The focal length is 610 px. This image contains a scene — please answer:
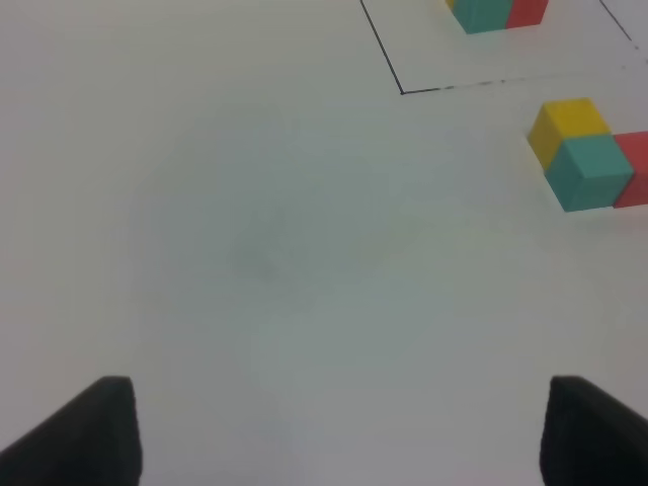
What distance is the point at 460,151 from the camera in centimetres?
50.1

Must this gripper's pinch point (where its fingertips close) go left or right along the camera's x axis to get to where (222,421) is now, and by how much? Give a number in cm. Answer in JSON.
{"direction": "left", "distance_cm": 6.6}

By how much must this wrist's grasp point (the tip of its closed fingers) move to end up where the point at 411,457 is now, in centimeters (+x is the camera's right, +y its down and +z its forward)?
(4.4, 9.1, 23.2)

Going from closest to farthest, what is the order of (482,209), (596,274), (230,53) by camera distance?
(596,274) → (482,209) → (230,53)

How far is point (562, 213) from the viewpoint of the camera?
0.467 m

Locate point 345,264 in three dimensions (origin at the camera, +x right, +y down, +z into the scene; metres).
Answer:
(0.011, 0.012, 0.431)

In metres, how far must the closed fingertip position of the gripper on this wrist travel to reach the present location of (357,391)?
0.261

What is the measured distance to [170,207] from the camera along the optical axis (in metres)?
0.454

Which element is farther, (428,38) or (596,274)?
(428,38)

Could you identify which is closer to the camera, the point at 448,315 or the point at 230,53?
the point at 448,315

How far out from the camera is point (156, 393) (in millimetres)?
113

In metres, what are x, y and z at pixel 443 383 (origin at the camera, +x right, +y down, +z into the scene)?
(0.071, 0.085, 0.383)

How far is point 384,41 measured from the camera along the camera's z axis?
0.580 meters

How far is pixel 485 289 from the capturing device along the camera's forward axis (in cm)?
42.5

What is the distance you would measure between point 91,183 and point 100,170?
0.046 feet

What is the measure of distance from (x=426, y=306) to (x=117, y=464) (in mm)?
329

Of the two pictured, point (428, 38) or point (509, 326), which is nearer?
point (509, 326)

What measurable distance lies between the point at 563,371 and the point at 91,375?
0.959ft

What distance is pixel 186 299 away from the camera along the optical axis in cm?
41.0

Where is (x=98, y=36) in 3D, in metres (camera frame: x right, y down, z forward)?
(-0.210, -0.191, 0.564)

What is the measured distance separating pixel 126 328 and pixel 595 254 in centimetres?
32.9

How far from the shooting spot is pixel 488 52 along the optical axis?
1.890ft

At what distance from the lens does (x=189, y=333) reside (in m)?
0.395

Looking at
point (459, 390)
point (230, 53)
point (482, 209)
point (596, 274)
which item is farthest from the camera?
point (230, 53)

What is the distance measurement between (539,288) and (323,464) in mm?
192

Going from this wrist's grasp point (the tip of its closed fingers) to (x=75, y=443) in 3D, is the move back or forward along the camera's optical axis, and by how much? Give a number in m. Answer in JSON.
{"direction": "back", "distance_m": 0.031}

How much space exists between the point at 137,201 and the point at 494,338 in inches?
10.70
